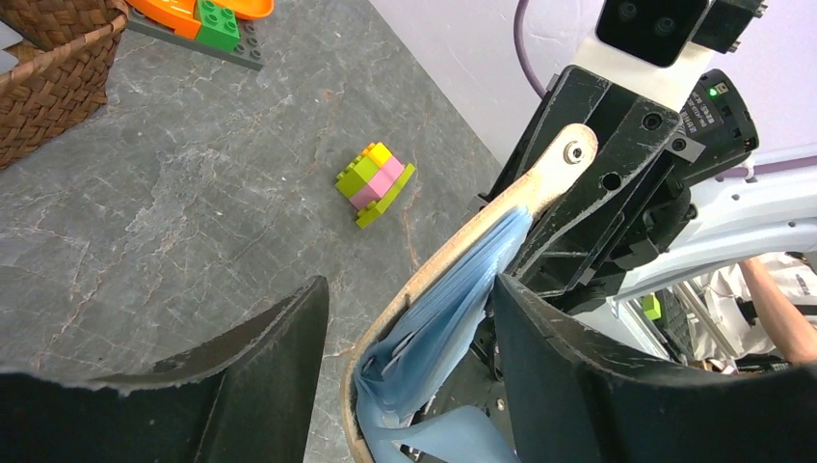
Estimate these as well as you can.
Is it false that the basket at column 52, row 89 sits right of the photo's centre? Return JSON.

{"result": "yes"}

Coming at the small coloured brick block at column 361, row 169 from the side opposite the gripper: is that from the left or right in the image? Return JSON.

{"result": "left"}

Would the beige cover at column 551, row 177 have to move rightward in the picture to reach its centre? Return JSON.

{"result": "no"}

